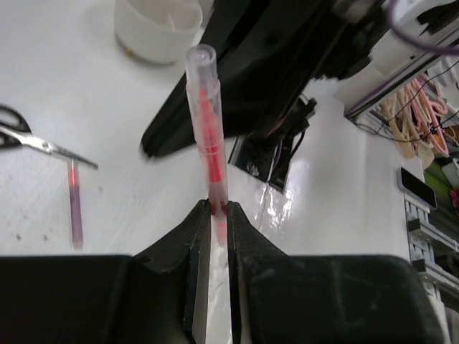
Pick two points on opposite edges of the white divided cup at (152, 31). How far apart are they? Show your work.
Physical size ≈ 14.2 cm
Opposite edges: (115, 31), (196, 31)
Apparent size = 196 − 115 = 81 px
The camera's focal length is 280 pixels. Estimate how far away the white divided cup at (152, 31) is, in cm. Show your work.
Distance from the camera = focal length × physical size ÷ apparent size = 280 × 14.2 ÷ 81 = 49.1 cm
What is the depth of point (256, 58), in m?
0.14
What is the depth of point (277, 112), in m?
0.18
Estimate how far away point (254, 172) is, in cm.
53.8
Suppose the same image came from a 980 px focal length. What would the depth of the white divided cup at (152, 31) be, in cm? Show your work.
Distance from the camera = focal length × physical size ÷ apparent size = 980 × 14.2 ÷ 81 = 171.8 cm
